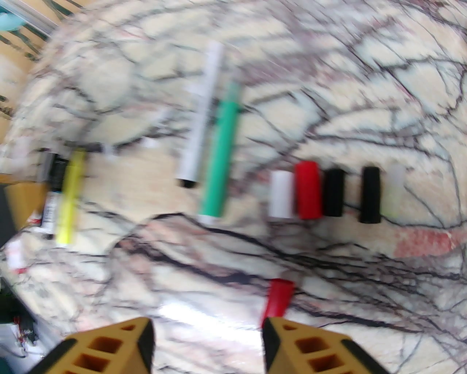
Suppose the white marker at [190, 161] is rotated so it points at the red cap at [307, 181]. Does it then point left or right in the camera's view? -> right
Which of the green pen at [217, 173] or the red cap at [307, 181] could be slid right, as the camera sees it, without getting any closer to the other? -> the red cap
